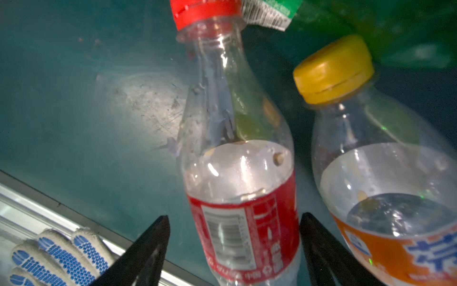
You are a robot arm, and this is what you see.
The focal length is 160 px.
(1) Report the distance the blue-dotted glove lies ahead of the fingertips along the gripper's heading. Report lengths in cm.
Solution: 3.3 cm.
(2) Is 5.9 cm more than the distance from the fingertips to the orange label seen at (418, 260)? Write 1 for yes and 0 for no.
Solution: 0
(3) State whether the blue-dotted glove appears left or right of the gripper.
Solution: Left.
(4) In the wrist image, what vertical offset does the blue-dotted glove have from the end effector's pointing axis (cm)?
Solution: Down: 10.2 cm.
